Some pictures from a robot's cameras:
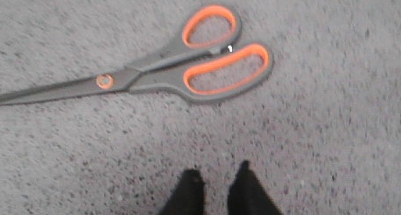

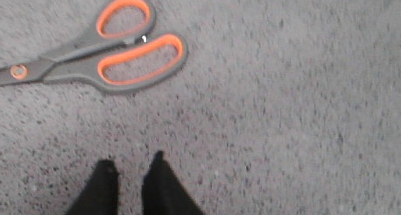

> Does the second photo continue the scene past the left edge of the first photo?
no
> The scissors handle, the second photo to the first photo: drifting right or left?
right
